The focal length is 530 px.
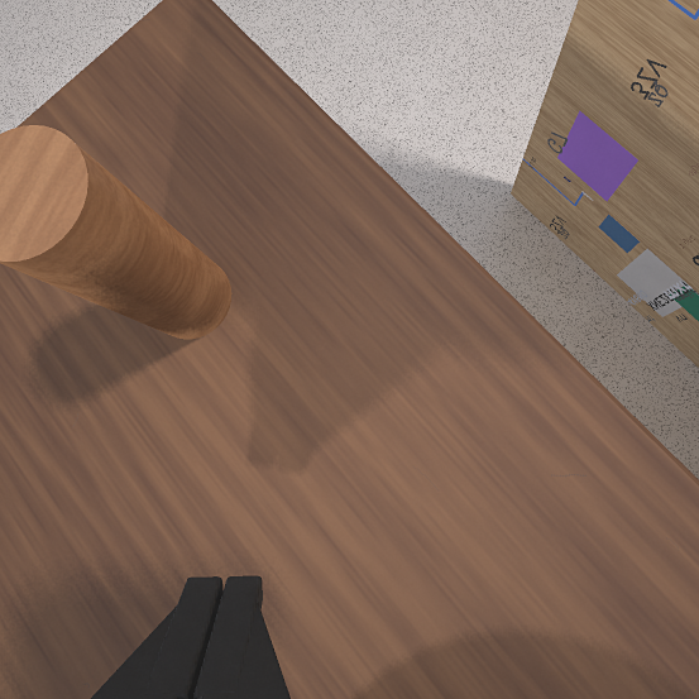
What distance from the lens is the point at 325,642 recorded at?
171mm

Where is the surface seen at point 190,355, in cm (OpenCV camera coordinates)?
(-5.9, 0.2, 19.4)

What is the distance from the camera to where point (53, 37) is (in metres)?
1.134

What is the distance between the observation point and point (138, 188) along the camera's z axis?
209mm

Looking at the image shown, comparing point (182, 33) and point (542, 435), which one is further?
point (182, 33)

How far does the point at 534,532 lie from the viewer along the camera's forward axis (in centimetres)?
16.8

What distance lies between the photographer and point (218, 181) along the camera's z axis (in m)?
0.205

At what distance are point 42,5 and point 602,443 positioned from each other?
1.468 meters

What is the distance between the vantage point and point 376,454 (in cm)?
17.9

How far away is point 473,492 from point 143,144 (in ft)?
0.603

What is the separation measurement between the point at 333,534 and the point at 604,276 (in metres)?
0.840

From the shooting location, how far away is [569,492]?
0.168 meters

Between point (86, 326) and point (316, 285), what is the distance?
0.091 metres

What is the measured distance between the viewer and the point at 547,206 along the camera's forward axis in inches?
33.90

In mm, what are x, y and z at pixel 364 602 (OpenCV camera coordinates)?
(5, 82, 171)

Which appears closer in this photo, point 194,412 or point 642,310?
point 194,412

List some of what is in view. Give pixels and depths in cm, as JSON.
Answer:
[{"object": "cylinder", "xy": [99, 237], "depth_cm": 11.9}]
